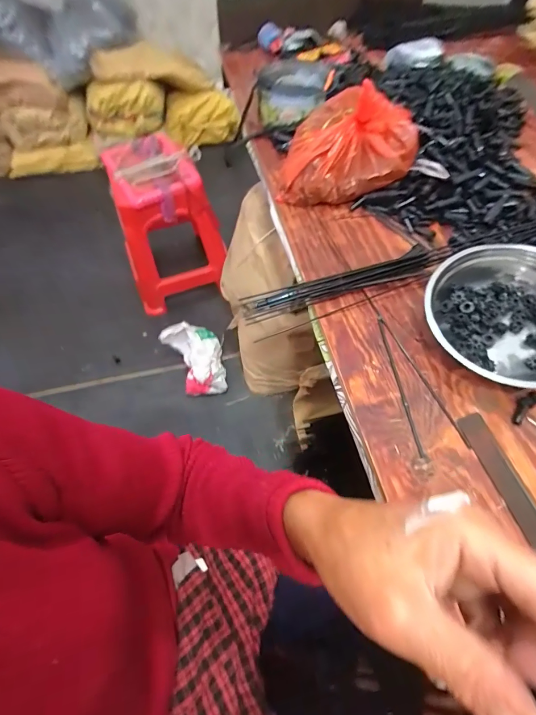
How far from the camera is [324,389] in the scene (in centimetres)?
118.3

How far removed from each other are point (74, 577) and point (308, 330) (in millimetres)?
869

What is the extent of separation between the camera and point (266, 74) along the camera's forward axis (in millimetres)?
916

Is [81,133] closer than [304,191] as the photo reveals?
No

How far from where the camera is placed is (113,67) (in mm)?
1842

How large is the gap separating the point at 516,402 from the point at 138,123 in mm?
2399

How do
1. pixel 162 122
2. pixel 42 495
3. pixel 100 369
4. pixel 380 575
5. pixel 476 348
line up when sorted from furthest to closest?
1. pixel 162 122
2. pixel 100 369
3. pixel 476 348
4. pixel 42 495
5. pixel 380 575

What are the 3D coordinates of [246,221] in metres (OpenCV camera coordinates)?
(-0.064, -0.396, 1.064)

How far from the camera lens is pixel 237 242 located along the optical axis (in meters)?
1.14

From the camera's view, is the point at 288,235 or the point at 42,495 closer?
the point at 42,495

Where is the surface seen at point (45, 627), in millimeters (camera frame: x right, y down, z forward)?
(-118, 143, 194)

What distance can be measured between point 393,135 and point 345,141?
0.308 ft

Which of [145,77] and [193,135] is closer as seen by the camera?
[145,77]

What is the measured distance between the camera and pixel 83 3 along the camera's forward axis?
170.7 centimetres

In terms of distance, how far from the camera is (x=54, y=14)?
1.54 metres

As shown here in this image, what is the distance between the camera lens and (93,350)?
4.712 feet

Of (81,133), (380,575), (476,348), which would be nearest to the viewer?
(380,575)

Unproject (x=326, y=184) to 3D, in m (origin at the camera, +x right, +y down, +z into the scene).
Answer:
(0.111, -0.325, 0.688)

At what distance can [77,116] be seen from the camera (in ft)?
5.97

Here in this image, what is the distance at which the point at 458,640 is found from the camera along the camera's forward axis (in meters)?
0.15

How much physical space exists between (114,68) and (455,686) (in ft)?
8.11

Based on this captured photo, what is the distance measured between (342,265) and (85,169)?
2.04 metres

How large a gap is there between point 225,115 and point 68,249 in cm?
122.6
